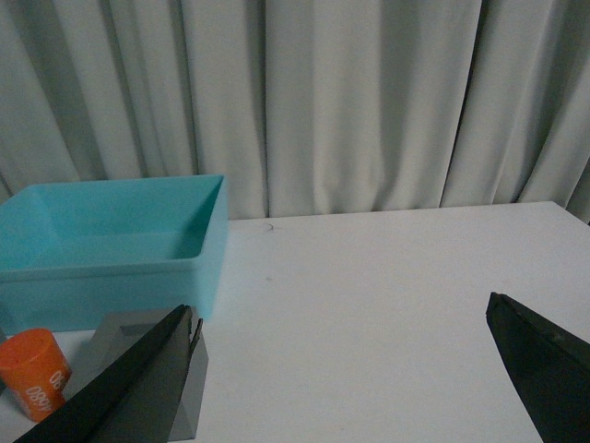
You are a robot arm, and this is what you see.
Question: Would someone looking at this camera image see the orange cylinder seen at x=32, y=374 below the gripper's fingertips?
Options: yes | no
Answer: yes

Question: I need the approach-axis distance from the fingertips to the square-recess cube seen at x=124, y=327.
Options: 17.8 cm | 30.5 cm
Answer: 17.8 cm

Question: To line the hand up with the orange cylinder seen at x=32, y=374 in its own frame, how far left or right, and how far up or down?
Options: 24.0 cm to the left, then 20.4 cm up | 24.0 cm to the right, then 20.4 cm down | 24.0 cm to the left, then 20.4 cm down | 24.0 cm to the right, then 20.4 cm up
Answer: 24.0 cm to the left, then 20.4 cm down

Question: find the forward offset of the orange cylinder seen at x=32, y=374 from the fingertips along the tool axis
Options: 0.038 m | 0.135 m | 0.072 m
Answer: 0.135 m

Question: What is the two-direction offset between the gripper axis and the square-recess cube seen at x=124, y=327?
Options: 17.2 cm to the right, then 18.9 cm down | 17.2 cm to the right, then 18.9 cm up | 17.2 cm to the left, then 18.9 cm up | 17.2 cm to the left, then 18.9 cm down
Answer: 17.2 cm to the left, then 18.9 cm down

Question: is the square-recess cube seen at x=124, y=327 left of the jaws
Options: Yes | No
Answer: Yes

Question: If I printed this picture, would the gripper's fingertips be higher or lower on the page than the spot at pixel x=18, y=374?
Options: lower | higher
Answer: higher

